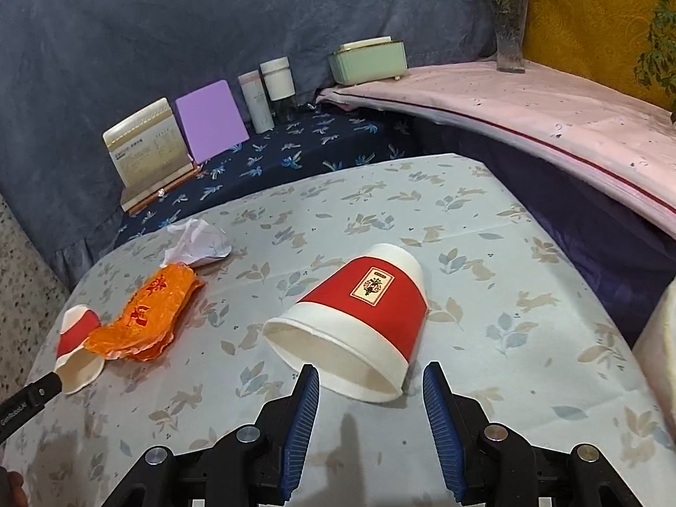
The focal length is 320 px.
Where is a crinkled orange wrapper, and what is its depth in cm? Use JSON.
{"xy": [141, 333], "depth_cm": 22.2}
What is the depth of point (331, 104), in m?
0.81
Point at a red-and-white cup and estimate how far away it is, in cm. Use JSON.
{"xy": [358, 326], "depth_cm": 15.3}
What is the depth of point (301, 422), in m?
0.09
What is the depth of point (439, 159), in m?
0.38
